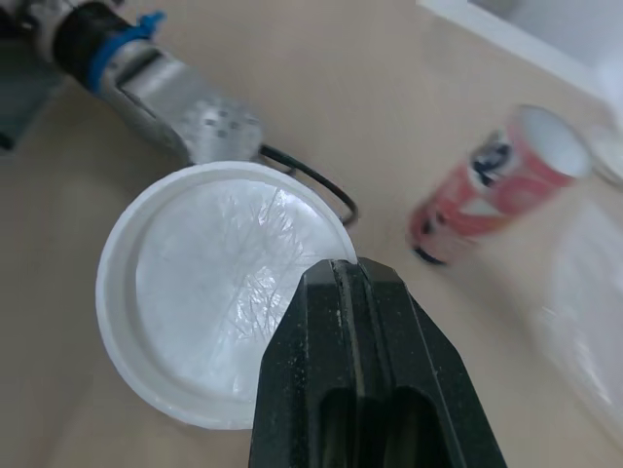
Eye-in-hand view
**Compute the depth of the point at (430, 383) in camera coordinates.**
roughly 5.8 centimeters

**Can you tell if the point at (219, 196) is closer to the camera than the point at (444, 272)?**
yes

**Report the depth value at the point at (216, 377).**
roughly 10.6 centimeters

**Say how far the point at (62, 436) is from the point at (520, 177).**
roughly 32.4 centimeters

